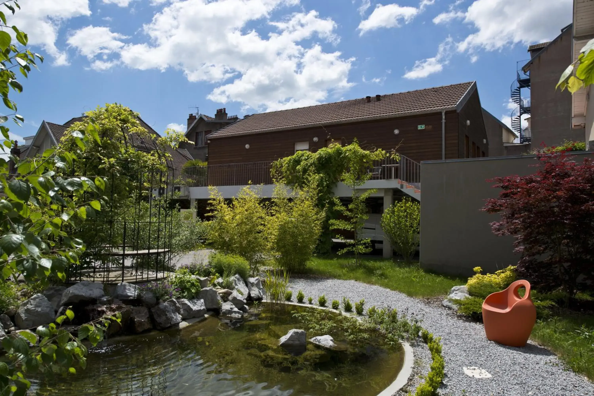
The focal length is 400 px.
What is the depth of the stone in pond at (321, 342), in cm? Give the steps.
Opposite edges: (312, 337), (336, 345)
Actual span: about 35.8 cm
Span in the image = sqrt((336 - 312)^2 + (345 - 337)^2) = 25 px
Distance = focal length * actual span / span in the image = 400 * 35.8 / 25 = 572.8 cm
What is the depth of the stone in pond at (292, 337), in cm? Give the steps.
Opposite edges: (279, 339), (305, 339)
Actual span: about 36.9 cm
Span in the image = 305 - 279 = 26 px
Distance = focal length * actual span / span in the image = 400 * 36.9 / 26 = 567.7 cm
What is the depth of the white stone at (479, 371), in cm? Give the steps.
Opposite edges: (462, 369), (492, 376)
Actual span: about 33.1 cm
Span in the image = sqrt((492 - 462)^2 + (376 - 369)^2) = 31 px
Distance = focal length * actual span / span in the image = 400 * 33.1 / 31 = 427.1 cm
